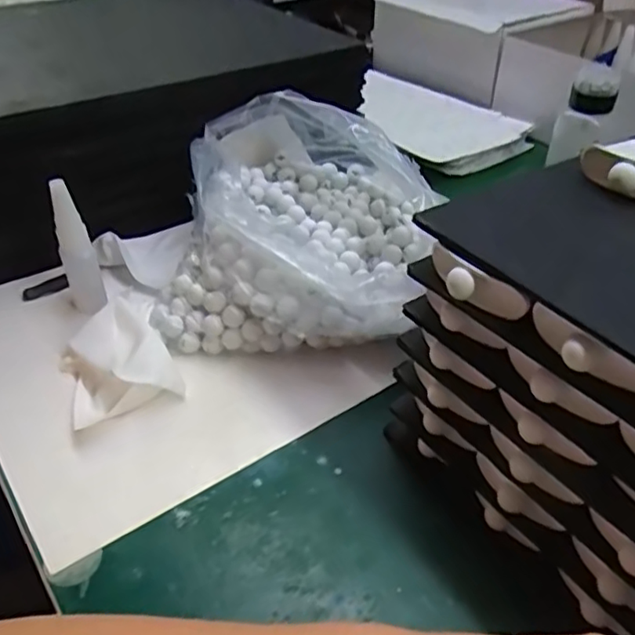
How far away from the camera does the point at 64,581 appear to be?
329mm

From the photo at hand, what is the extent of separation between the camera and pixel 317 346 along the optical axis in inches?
18.13

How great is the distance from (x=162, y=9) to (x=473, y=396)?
0.77 m

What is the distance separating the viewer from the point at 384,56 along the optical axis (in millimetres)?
1022

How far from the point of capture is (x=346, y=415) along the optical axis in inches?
16.94

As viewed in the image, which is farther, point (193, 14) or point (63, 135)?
point (193, 14)

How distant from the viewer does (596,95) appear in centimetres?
66.1

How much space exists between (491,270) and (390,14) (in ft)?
2.66

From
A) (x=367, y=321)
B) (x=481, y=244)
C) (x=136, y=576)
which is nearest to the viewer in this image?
(x=481, y=244)

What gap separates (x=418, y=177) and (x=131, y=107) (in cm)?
24.1

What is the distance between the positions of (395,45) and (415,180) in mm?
649

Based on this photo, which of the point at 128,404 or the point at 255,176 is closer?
the point at 128,404

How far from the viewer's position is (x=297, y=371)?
1.509 feet

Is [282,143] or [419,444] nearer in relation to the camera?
[419,444]

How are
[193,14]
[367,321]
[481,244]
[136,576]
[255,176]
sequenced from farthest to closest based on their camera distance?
[193,14], [255,176], [367,321], [136,576], [481,244]

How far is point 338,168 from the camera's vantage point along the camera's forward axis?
1.938 feet

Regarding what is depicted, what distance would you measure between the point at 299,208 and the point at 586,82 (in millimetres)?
352

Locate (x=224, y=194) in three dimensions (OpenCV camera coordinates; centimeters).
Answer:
(-7.2, -9.5, 48.8)

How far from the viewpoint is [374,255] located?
512mm

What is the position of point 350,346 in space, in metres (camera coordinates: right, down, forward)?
(0.025, 0.021, 0.466)

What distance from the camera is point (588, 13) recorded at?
2.906 ft

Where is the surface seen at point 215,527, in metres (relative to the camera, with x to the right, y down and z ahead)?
(-0.058, 0.119, 0.356)

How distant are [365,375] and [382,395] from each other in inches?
0.92
